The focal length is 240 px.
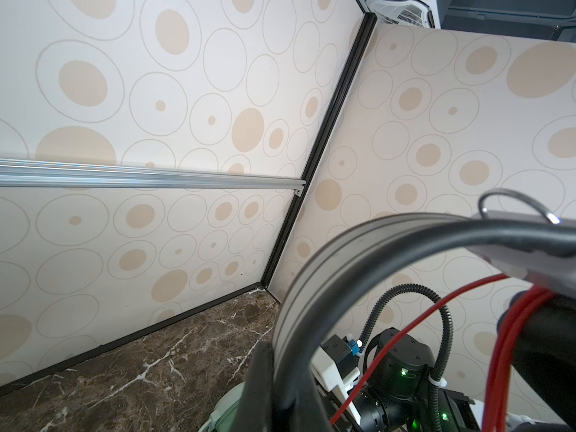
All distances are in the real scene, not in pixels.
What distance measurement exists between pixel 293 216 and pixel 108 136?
63.5 cm

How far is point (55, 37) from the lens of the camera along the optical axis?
11.92 inches

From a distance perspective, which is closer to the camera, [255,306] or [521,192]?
[521,192]

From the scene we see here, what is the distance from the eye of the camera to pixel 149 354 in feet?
1.931

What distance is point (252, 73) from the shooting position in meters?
0.541

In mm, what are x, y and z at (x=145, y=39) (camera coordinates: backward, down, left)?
(-371, -260, 226)

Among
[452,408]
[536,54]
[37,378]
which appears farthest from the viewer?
[536,54]

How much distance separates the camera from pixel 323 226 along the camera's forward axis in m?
0.881

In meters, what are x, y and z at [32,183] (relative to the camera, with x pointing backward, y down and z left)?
(-0.328, -0.044, 0.364)

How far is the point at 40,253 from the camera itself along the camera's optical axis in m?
0.406

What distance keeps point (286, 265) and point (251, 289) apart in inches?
6.55

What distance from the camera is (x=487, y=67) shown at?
0.595 m

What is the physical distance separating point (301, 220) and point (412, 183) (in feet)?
1.297

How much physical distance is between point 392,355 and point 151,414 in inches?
20.00

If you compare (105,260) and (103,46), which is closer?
(103,46)

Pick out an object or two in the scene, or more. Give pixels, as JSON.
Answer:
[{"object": "grey-and-black headband", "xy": [309, 284]}]

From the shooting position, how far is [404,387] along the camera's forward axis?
12.21 inches

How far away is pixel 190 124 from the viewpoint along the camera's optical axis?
0.491m
